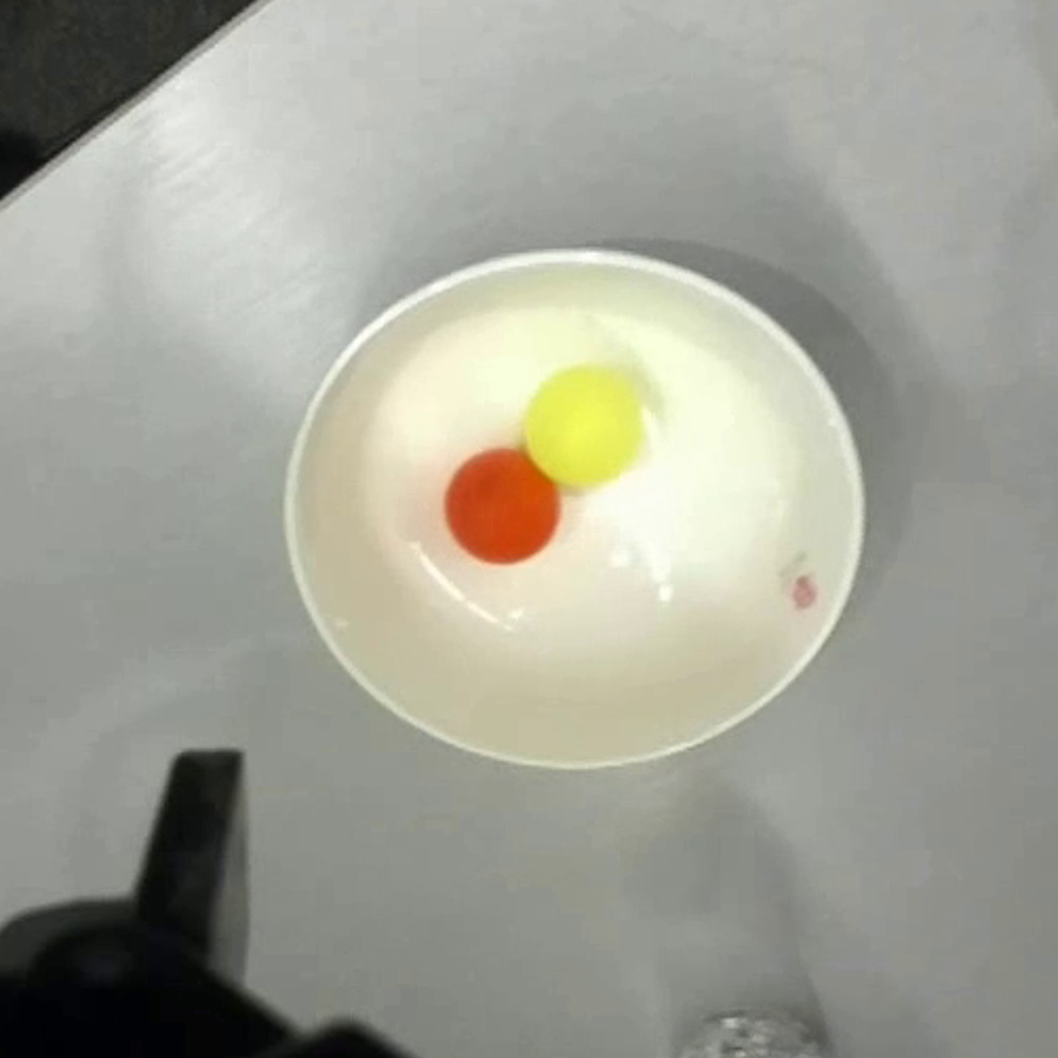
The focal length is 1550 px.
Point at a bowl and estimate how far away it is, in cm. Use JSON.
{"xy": [549, 702], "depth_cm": 53.3}
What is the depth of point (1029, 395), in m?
0.514
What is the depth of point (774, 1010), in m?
0.654
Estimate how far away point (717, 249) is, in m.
0.505
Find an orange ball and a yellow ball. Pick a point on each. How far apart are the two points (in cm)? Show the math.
Orange ball: at (502, 508), depth ~ 51.3 cm
Yellow ball: at (584, 426), depth ~ 48.7 cm
Difference in the image plane ~ 3.4 cm
Depth difference = 51.3 - 48.7 = 2.6 cm
Straight-line distance = sqrt(difference in the image plane**2 + depth difference**2) = sqrt(3.4**2 + 2.6**2) = 4.3 cm
